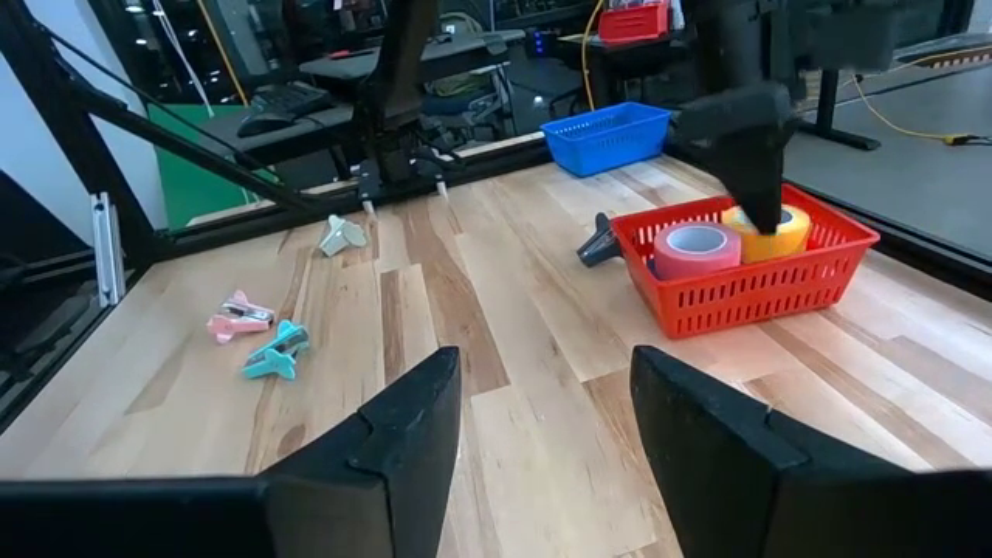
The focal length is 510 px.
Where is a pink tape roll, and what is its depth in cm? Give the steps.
Position in the image: (698, 247)
Edge pixels: (654, 254), (740, 242)
Apparent span = sqrt((740 - 654)^2 + (254 - 242)^2) = 87 px
Physical span: about 5.8 cm
Depth = focal length * physical span / apparent span = 510 * 5.8 / 87 = 34.0 cm
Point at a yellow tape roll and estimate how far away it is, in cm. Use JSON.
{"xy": [780, 245], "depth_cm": 35.7}
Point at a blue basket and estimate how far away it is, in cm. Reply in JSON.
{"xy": [608, 138], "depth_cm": 65.9}
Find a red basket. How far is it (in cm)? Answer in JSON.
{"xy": [749, 293], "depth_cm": 34.1}
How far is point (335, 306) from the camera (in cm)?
49.4
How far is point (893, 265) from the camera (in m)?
0.388
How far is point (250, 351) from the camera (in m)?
0.451
